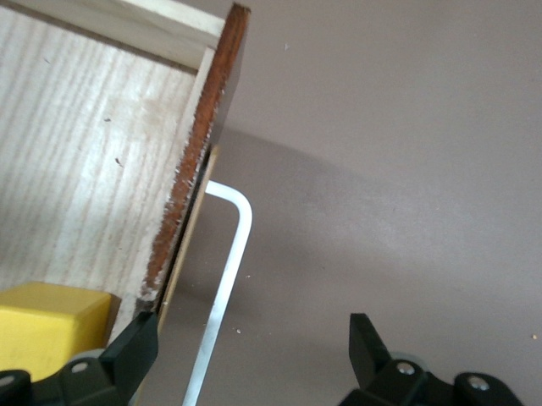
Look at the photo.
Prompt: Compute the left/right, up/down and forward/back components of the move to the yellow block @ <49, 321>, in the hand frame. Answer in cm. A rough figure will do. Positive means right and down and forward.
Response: -9, -1, -1

